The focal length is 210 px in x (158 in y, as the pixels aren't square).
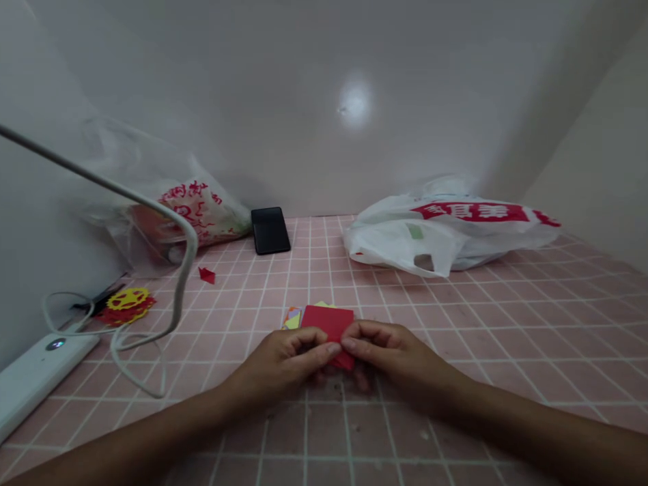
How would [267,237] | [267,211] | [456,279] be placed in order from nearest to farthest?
[456,279] < [267,237] < [267,211]

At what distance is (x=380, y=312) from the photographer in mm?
322

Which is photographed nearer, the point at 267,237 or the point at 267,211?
the point at 267,237

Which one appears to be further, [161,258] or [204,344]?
[161,258]

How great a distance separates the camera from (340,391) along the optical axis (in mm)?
229

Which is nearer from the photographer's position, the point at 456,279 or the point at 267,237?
the point at 456,279

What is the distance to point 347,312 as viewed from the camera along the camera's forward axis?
312 mm

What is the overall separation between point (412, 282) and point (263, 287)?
0.851ft

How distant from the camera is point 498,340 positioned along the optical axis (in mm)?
283

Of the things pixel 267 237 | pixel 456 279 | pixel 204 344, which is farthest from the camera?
pixel 267 237

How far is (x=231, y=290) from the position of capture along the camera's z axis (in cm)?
37.1

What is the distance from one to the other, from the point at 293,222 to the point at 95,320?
1.525 feet

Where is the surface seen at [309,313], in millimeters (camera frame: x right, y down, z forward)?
(-23, 141, 314)

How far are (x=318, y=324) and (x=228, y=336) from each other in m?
0.132

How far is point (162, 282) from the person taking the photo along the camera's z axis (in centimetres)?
39.5

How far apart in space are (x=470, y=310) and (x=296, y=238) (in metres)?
0.371

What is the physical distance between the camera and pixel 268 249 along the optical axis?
1.521ft

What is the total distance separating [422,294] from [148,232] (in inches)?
19.83

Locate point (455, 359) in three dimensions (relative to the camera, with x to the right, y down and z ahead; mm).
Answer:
(157, 185, 262)

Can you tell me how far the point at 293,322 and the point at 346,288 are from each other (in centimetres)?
11.5

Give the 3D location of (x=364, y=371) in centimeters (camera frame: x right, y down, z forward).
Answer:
(4.3, 18.3, 22.6)

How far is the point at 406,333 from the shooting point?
225 millimetres

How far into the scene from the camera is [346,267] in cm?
41.6
